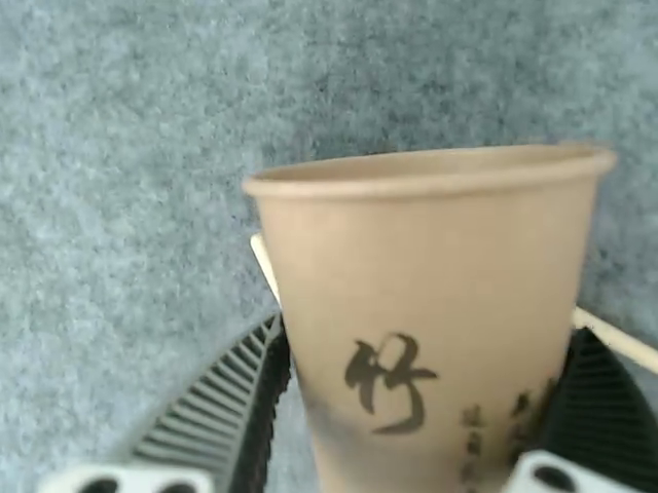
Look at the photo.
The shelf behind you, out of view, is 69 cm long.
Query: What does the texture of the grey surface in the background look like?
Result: It looks mottled and fuzzy, like felt.
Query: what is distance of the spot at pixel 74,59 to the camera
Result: 0.136 meters
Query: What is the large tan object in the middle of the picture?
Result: It is a paper cup.
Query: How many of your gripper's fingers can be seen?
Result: Two fingers
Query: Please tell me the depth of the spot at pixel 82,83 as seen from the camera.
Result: 0.137 meters
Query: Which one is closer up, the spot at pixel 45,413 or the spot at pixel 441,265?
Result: the spot at pixel 441,265
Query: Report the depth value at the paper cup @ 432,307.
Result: 0.074 meters
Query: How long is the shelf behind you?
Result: 69 cm
